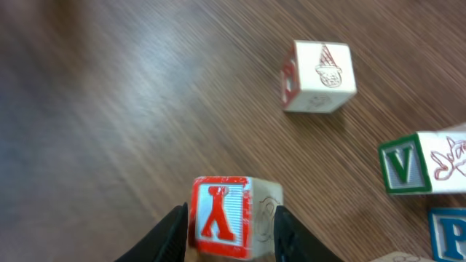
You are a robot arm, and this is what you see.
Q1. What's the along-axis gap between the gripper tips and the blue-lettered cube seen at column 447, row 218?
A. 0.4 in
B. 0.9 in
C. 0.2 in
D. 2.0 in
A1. B.

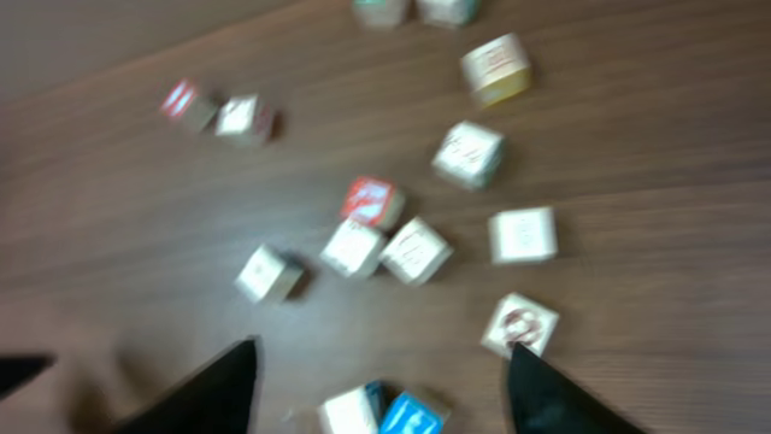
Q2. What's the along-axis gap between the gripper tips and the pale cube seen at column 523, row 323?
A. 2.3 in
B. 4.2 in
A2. B.

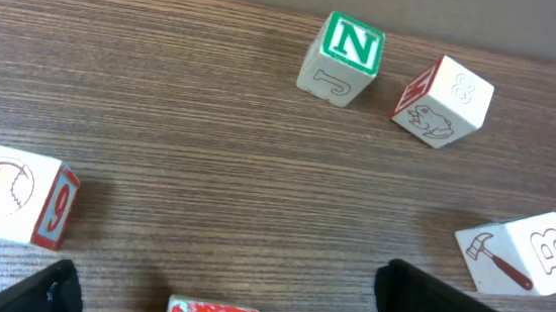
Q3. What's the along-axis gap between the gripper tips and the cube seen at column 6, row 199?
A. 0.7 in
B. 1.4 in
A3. A.

